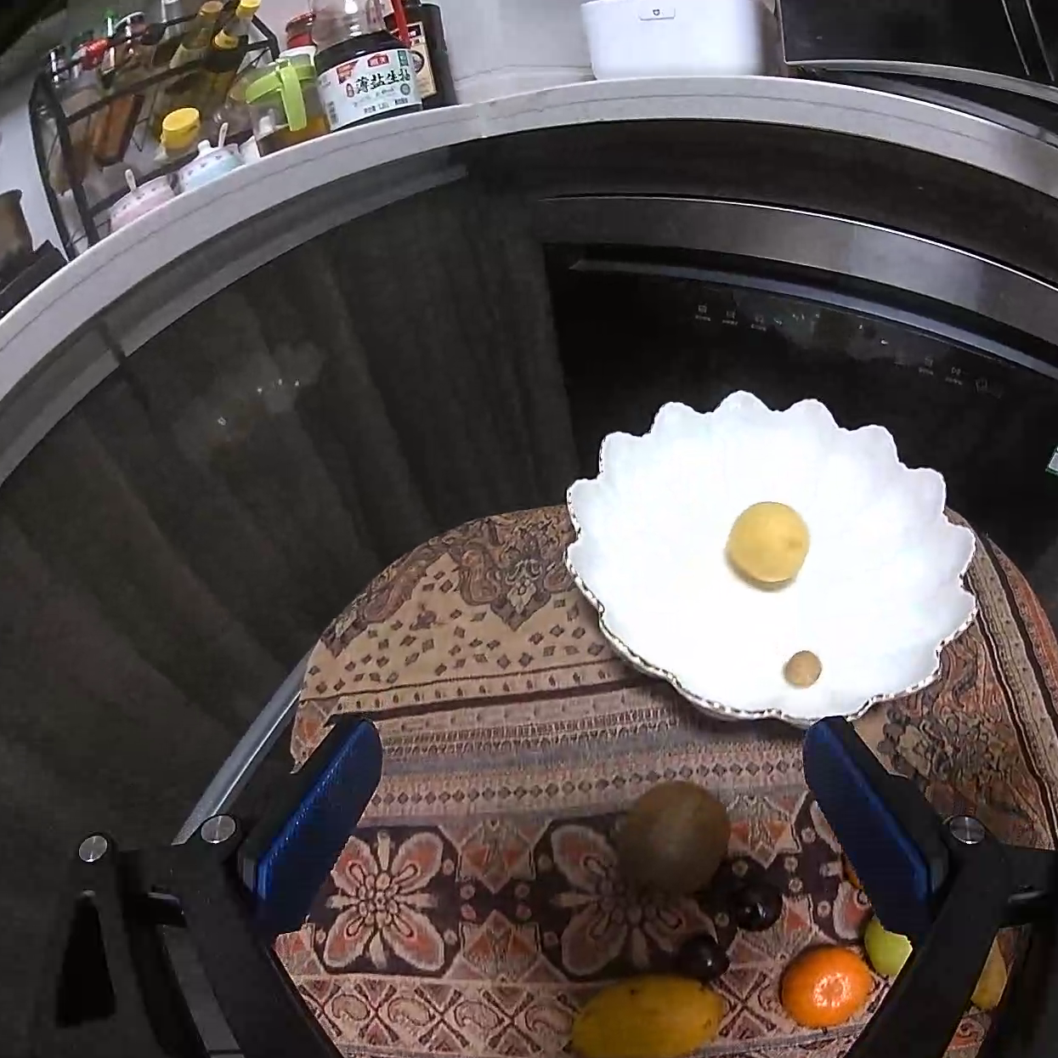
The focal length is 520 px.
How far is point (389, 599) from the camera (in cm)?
40.5
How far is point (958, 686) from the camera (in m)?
0.297
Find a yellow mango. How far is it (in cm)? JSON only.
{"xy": [647, 1016], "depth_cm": 18.1}
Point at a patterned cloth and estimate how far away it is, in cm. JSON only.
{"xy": [513, 675], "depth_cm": 35.1}
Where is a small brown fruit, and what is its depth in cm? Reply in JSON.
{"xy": [802, 670], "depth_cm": 29.2}
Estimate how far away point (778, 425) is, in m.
0.405
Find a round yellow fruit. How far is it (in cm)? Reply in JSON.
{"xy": [766, 542], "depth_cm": 33.6}
